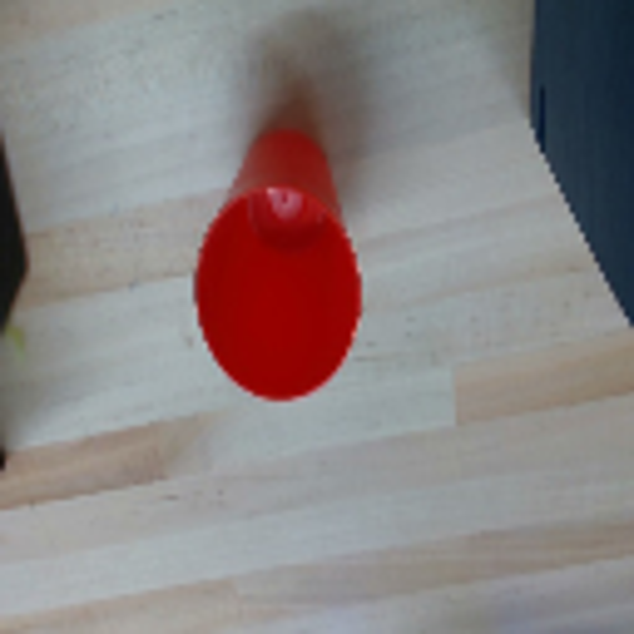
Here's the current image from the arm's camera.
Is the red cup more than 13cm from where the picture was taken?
Yes
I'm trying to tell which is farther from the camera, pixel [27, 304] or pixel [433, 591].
pixel [433, 591]
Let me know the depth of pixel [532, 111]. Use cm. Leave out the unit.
31.0
